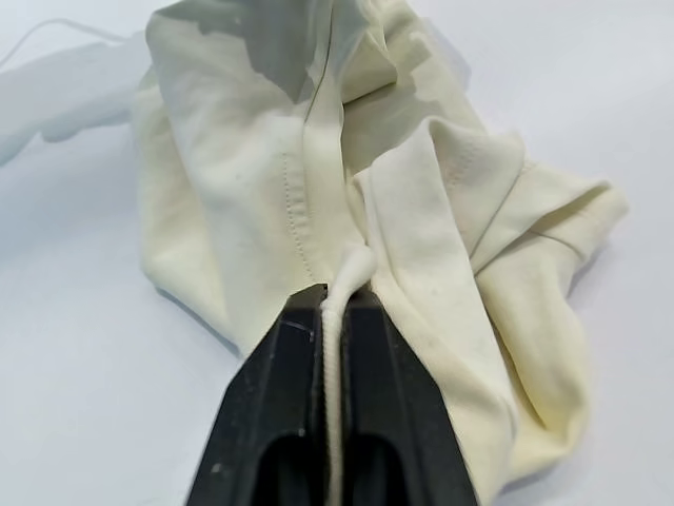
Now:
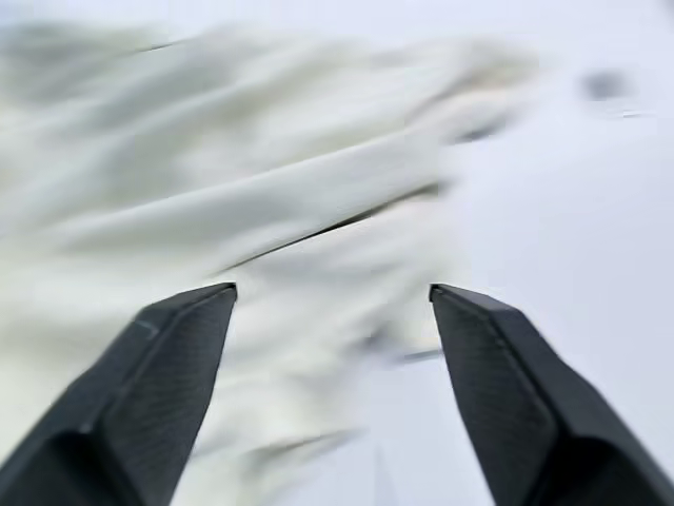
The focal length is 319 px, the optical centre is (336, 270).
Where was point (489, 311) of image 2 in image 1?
on the gripper
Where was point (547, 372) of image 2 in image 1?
on the gripper
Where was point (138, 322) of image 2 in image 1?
on the gripper
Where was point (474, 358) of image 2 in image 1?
on the gripper
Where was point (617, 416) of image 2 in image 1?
on the gripper
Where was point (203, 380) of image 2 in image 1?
on the gripper
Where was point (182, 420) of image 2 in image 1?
on the gripper
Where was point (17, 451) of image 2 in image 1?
on the gripper
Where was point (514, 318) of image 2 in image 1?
on the gripper
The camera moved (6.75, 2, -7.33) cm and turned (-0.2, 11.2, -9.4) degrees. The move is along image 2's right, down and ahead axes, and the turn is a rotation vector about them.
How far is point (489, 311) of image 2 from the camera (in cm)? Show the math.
In image 1: it moves with the camera, so can't triangulate
Depth by eye ~ 7.0 cm
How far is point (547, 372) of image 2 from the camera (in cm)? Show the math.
In image 1: it moves with the camera, so can't triangulate
Depth by eye ~ 5.7 cm
